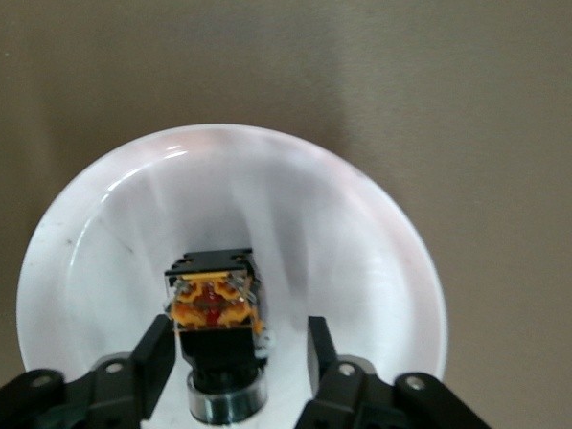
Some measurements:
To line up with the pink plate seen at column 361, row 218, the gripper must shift right.
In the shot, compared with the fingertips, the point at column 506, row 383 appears lower.
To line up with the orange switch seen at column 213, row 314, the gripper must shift left.
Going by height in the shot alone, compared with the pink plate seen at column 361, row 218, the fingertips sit lower.
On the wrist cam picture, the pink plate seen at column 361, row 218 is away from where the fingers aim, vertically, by 5 centimeters up.
